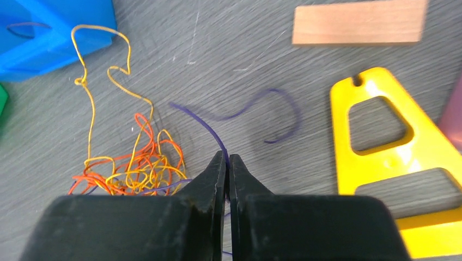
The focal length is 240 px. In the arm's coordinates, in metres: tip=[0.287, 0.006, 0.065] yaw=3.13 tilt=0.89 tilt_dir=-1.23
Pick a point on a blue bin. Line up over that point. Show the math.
Blue bin: pixel (37, 51)
Where the gripper would land: (253, 147)
Gap right in the picture ≈ -0.181 m
Gap up in the picture ≈ 0.083 m
Picture right, in the arm's axes = (cos(yaw), sin(yaw)) = (cos(3.13), sin(3.13)) = (-1.000, 0.012)
Picture up, in the arm's axes = (-sin(yaw), cos(yaw)) = (-0.012, -1.000)
Move = gap right × picture right + gap up × picture up = -0.181 × (-1.000, 0.012) + 0.083 × (-0.012, -1.000) = (0.180, -0.085) m
Goal = tip + move = (0.287, 0.006) + (0.180, -0.085) = (0.467, -0.079) m
Distance to move = √(0.180² + (-0.085)²) = 0.199 m
Lined up before moving (within 0.02 m)? 0.199 ≥ 0.02, so no
